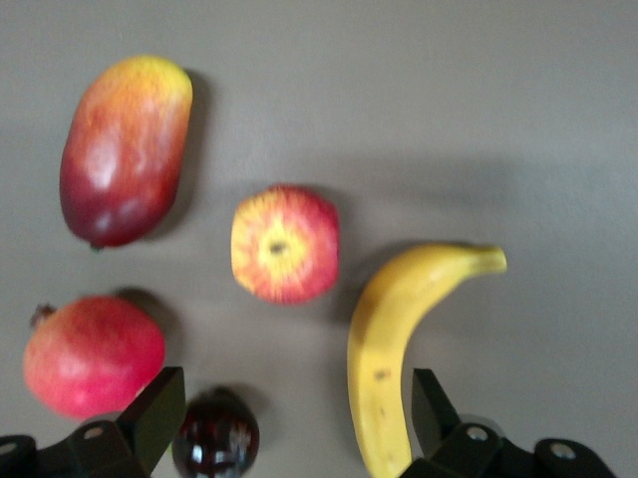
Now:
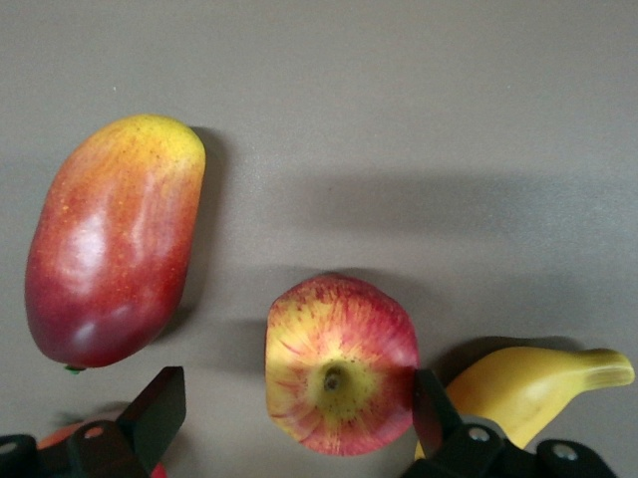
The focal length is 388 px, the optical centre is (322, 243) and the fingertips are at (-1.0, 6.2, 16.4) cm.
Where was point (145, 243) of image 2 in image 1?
[147, 152]
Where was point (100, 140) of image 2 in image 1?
[113, 72]
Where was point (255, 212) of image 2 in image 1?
[232, 138]
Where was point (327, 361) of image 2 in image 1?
[273, 232]
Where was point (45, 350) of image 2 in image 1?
[74, 229]
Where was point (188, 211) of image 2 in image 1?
[180, 132]
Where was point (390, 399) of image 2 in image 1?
[315, 261]
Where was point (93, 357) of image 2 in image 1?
[110, 236]
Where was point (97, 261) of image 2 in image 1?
[113, 163]
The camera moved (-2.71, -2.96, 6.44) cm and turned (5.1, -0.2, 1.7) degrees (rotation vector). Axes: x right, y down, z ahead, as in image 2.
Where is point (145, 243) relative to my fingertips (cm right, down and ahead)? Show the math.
Match in image 1: (147, 152)
Lens distortion: small
With the camera's turn undone = (147, 152) rotated by (-5.1, 0.2, -1.7) degrees = (149, 193)
Disparity in y = 193 − 243 = -50 px
Pixels from centre = 193 − 243 = -50 px
Depth = (focal length × move down − pixels from centre × move ahead) ÷ disparity = (388 × (-2.96) − (-50) × 6.44) ÷ (-50) = (-1148.48 − (-322)) ÷ (-50) = -826.48 ÷ (-50) = 16.5 cm
Right of the camera = (x − centre x) × depth ÷ focal length = (145 − 322) × 16.5 ÷ 388 = -7.5 cm
Down from the camera = (y − centre y) × depth ÷ focal length = (243 − 243) × 16.5 ÷ 388 = 0.0 cm
Offset = (right, down, depth) − fingertips = (-7.5, 0.0, 16.5) − (-1.0, 6.2, 16.4) = (-6.5, -6.2, 0.1) cm
Would the fingertips close on that exact spot? no
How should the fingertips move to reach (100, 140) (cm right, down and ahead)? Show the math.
Match in image 1: (113, 72)
Lens distortion: small
With the camera's turn undone = (113, 72) rotated by (-5.1, 0.2, -1.7) degrees = (117, 118)
Disparity in y = 118 − 140 = -22 px
Pixels from centre = 118 − 243 = -125 px
Depth = (focal length × move down − pixels from centre × move ahead) ÷ disparity = (388 × (-2.96) − (-125) × 6.44) ÷ (-22) = (-1148.48 − (-805)) ÷ (-22) = -343.48 ÷ (-22) = 15.6 cm
Right of the camera = (x − centre x) × depth ÷ focal length = (100 − 322) × 15.6 ÷ 388 = -8.9 cm
Down from the camera = (y − centre y) × depth ÷ focal length = (140 − 243) × 15.6 ÷ 388 = -4.1 cm
Offset = (right, down, depth) − fingertips = (-8.9, -4.1, 15.6) − (-1.0, 6.2, 16.4) = (-7.9, -10.3, -0.8) cm
Would the fingertips close on that exact spot? no
